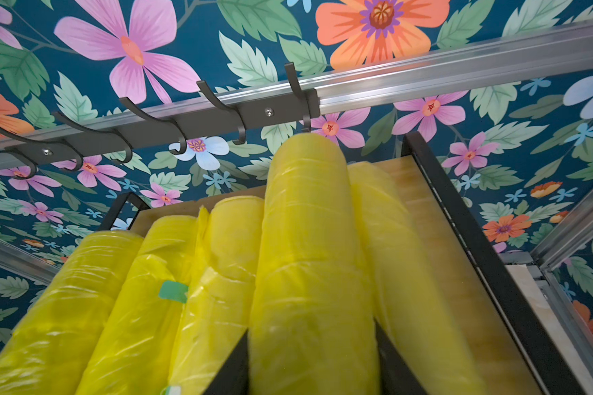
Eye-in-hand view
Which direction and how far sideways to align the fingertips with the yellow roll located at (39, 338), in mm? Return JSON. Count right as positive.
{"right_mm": -138}

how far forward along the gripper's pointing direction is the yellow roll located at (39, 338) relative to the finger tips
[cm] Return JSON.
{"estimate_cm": 1.2}

